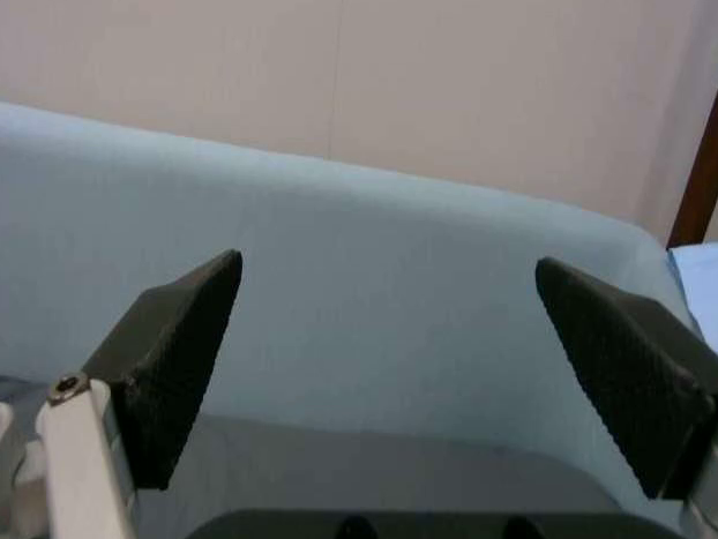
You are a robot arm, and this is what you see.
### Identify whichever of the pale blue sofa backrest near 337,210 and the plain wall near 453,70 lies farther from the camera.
The plain wall

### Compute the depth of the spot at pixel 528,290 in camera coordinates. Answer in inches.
About 13.8 inches

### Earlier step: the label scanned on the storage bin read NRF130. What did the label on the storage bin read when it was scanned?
NRF130

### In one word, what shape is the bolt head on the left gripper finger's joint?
Round

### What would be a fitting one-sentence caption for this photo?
A robot gripper's two dark fingers are open in front of a pale blue sofa-like surface.

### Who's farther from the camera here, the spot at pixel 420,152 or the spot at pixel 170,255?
The spot at pixel 420,152

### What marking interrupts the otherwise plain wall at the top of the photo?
a thin vertical seam line

